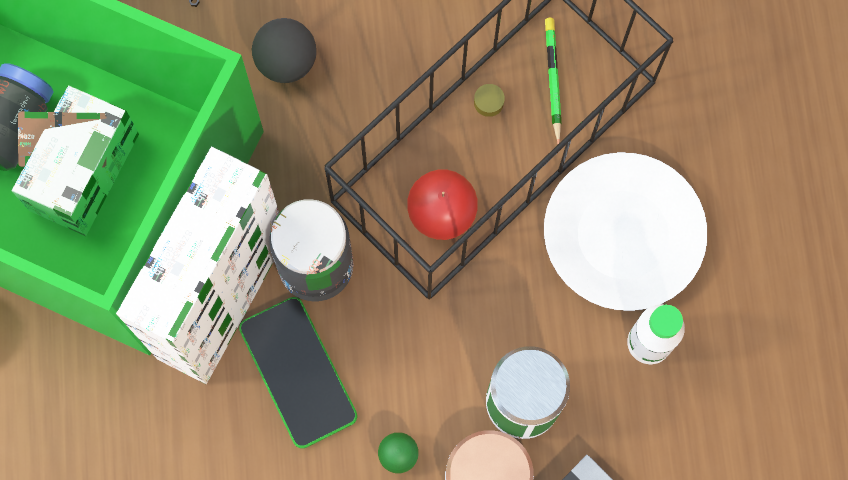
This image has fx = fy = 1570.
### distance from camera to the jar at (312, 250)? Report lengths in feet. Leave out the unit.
4.8

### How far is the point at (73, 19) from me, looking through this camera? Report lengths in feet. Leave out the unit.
5.0

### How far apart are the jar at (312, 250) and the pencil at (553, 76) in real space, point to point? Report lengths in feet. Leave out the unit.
1.1

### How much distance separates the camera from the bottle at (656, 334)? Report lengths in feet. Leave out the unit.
4.8

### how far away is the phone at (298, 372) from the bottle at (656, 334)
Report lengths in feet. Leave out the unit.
1.2

